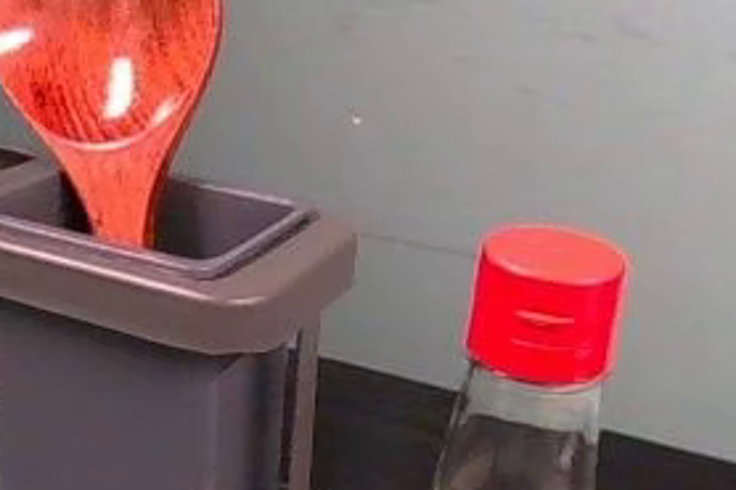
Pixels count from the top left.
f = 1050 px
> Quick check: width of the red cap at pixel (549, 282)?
2.7 cm
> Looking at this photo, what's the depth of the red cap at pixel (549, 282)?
19.4 cm
